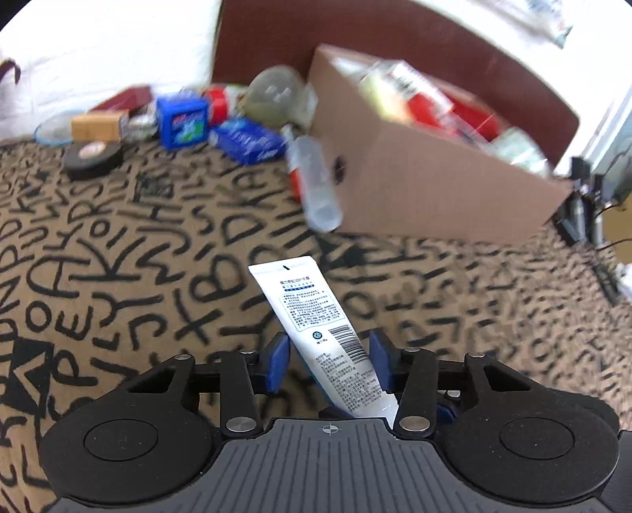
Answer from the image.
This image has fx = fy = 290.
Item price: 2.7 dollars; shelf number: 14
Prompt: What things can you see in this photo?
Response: I can see a white tube with printed text, a cardboard box full of items, a black roll of tape, blue packs, a clear plastic bottle and a cloth patterned with letters.

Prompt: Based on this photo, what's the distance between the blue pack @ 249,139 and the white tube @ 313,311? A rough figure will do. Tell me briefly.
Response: Somewhere around 0.23 m.

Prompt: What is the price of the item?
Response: The item's price is 2.7 dollars.

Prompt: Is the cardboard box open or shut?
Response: The cardboard box is open.

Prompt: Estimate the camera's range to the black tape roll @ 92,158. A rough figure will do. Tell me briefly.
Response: About 0.22 m.

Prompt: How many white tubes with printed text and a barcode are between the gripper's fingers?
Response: There is one.

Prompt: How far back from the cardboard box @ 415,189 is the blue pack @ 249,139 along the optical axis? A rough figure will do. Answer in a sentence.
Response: I'd say 0.06 m.

